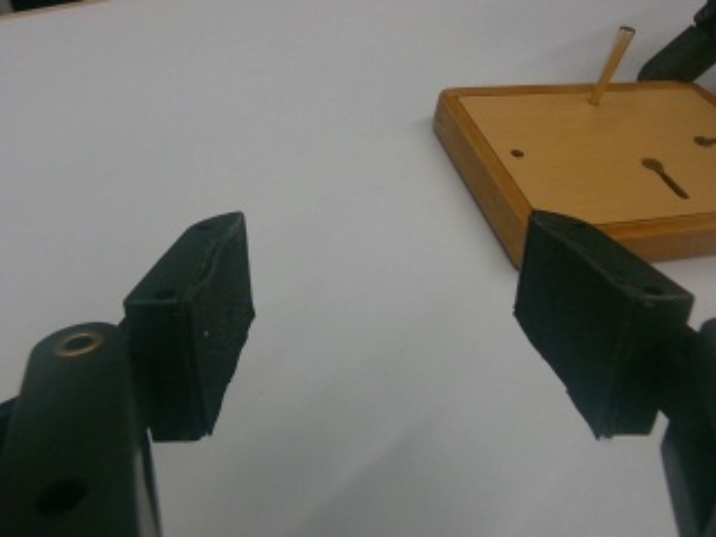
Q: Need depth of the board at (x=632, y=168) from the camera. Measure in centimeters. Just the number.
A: 25.2
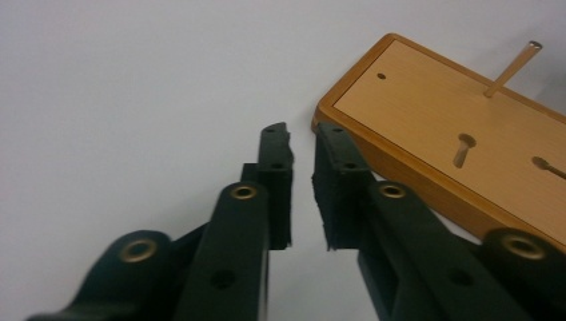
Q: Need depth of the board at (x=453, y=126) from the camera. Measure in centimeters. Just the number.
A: 18.6
